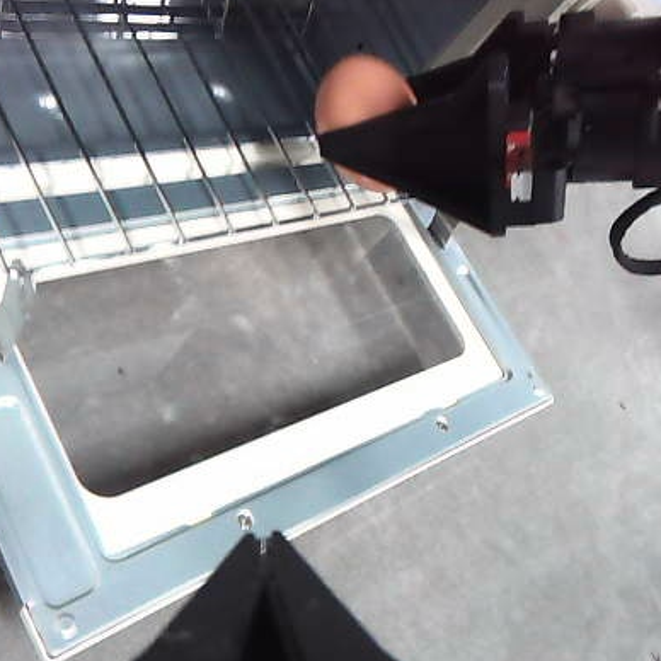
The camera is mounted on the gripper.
the 3d offset from hand to the egg @ (358, 94) in hand frame

1.6 in right, then 2.5 in up, then 9.9 in forward.

